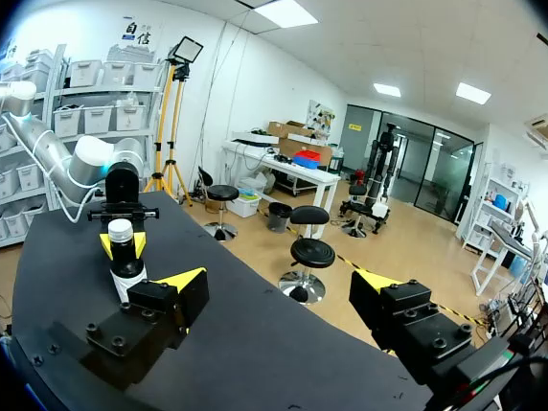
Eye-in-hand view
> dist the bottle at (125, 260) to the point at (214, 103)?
267 cm.
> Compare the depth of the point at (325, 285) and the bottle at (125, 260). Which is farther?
The point at (325, 285).
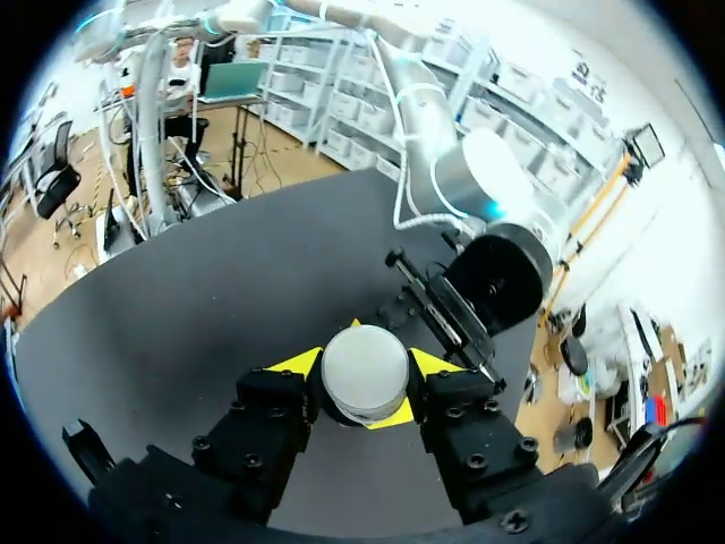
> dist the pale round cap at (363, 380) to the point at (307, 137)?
279 cm.
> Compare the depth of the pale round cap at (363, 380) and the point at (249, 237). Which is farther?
The point at (249, 237).
